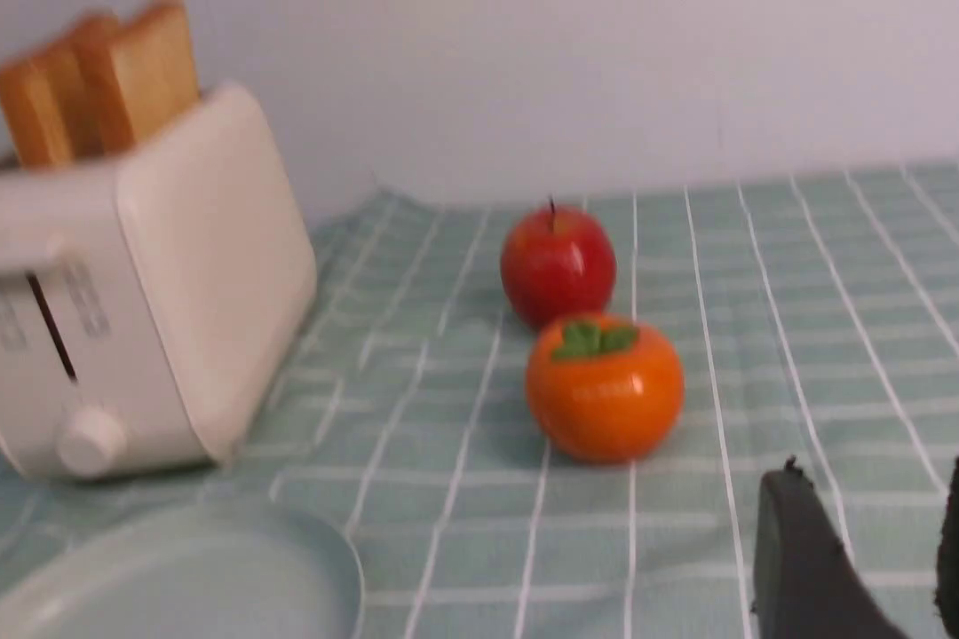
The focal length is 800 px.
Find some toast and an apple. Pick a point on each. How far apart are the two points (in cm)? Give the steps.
Toast: at (144, 74), depth ~ 45.5 cm
Apple: at (558, 267), depth ~ 52.0 cm
Gap across the image ~ 25.4 cm
Depth gap = 52.0 - 45.5 = 6.5 cm
Straight-line distance = sqrt(gap across the image**2 + depth gap**2) = sqrt(25.4**2 + 6.5**2) = 26.2 cm
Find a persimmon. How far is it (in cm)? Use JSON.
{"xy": [605, 390], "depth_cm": 39.6}
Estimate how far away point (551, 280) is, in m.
0.523
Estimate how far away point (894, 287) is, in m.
0.539
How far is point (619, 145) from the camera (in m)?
0.773
